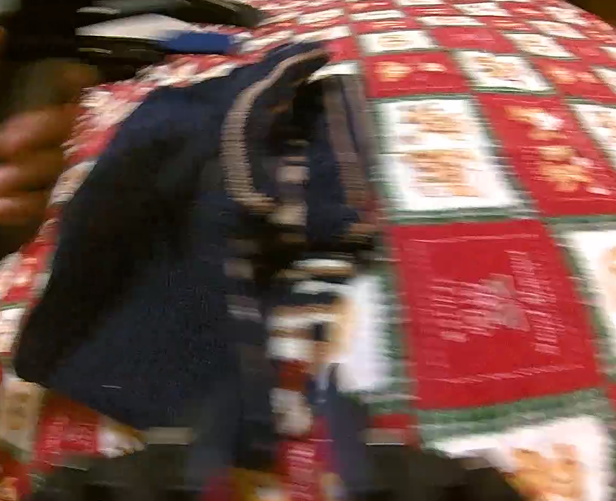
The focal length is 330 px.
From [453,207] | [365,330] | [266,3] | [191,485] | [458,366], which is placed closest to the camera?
[191,485]

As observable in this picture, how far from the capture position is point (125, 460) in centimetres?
6.1

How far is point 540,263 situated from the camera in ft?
0.463

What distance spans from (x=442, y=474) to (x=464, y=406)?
0.065 meters

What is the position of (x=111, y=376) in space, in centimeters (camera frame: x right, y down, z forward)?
(-11.3, 7.1, 15.7)

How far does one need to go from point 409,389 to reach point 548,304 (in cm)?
8.1

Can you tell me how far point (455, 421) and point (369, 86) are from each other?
0.904 feet

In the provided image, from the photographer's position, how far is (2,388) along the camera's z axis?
189mm

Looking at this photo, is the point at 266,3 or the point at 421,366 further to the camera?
the point at 266,3

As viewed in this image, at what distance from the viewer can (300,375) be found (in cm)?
14.1

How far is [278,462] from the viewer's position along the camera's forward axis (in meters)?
0.119

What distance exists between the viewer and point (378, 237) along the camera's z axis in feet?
0.593

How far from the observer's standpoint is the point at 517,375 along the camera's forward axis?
11.4cm

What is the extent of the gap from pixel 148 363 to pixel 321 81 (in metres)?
0.249

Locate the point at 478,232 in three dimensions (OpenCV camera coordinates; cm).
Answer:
(9.3, -1.2, 16.5)

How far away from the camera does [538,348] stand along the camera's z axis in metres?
0.117

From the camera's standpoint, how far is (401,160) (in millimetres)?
217

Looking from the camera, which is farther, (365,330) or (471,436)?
(365,330)

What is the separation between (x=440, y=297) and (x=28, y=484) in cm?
30.2

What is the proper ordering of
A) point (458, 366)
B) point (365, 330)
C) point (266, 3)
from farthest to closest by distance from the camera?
point (266, 3) → point (365, 330) → point (458, 366)

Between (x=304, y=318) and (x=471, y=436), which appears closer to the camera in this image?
(x=471, y=436)

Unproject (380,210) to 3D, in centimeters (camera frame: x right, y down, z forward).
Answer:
(4.3, -2.4, 19.3)

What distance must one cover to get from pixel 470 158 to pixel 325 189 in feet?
0.348
